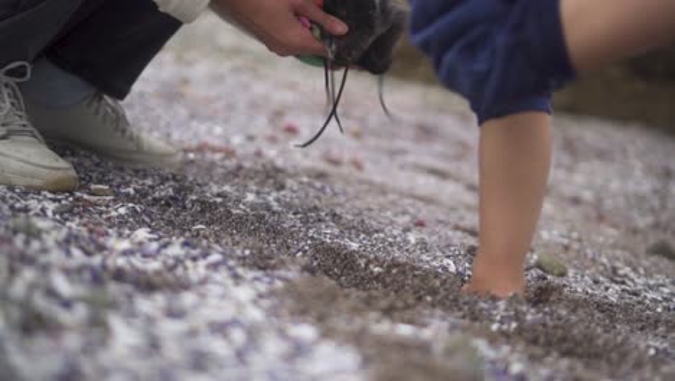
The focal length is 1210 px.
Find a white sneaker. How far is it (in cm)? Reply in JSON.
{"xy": [101, 132], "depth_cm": 130.0}
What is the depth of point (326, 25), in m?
1.143
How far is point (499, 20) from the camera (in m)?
0.974
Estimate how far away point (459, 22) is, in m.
0.989
